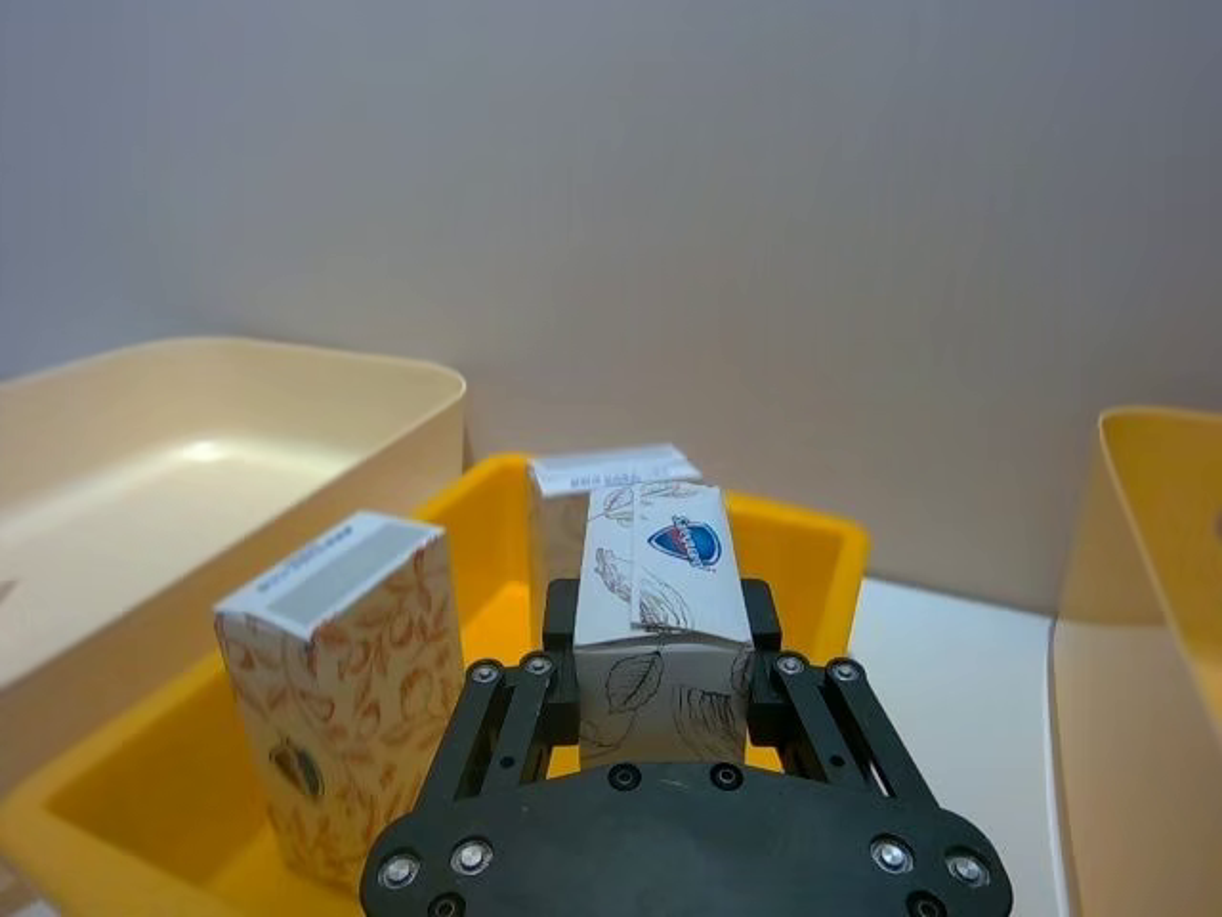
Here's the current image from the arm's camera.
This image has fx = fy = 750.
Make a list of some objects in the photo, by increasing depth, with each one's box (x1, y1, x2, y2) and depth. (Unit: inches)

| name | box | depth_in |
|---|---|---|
| orange patterned box | [216, 512, 464, 888] | 7.8 |
| beige plastic bin | [1052, 409, 1222, 917] | 8.0 |
| yellow plastic bin | [0, 455, 867, 917] | 8.2 |
| beige plastic bin | [0, 338, 466, 793] | 18.7 |

